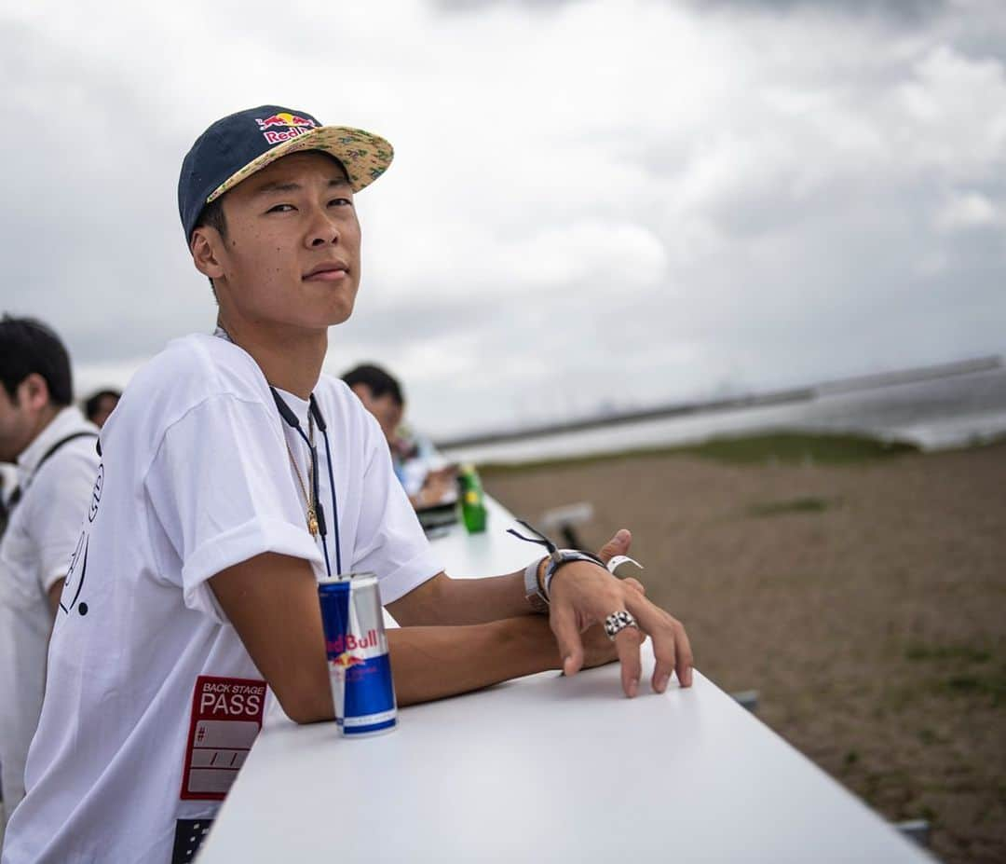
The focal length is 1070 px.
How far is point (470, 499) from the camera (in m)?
4.070
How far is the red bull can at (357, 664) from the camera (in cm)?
131.6
